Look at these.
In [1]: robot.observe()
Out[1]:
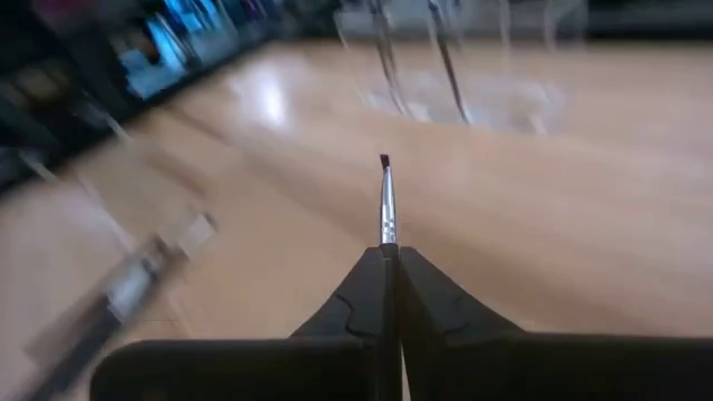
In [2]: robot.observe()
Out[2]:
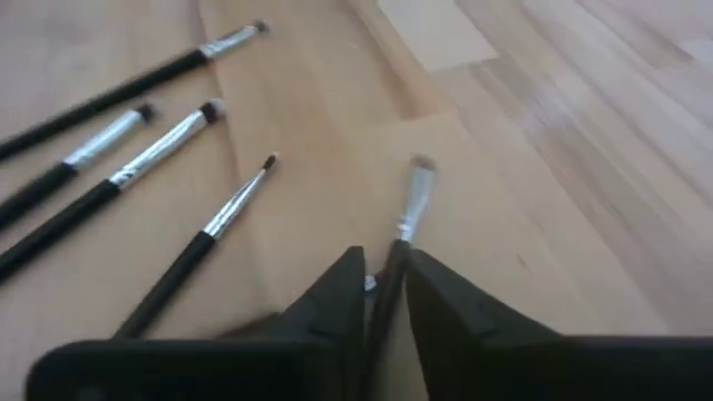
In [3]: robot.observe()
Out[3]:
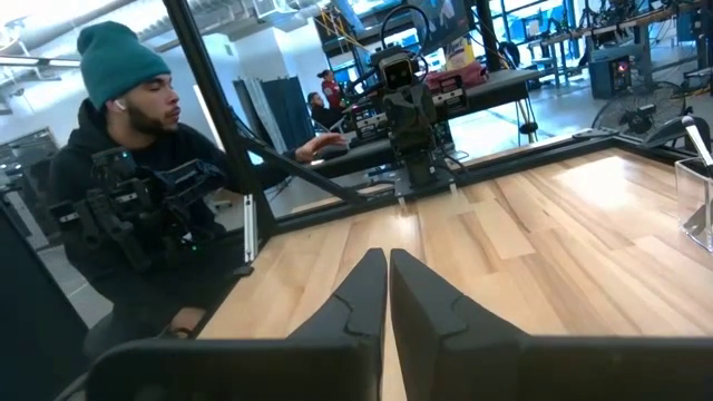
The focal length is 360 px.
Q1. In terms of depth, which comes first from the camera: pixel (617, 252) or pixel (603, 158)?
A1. pixel (617, 252)

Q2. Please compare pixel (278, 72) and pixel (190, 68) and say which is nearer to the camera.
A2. pixel (190, 68)

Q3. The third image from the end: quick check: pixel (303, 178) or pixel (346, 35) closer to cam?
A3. pixel (303, 178)

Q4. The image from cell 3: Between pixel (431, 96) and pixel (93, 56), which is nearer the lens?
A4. pixel (431, 96)

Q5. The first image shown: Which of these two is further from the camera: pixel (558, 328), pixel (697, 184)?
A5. pixel (697, 184)

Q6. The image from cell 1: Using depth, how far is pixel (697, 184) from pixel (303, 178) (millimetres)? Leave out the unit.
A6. 252

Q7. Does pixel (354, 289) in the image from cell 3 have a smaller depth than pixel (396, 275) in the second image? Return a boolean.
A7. True

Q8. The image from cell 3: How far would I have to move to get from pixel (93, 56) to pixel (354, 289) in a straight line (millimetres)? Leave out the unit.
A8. 900

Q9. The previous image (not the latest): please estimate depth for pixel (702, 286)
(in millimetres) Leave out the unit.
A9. 95

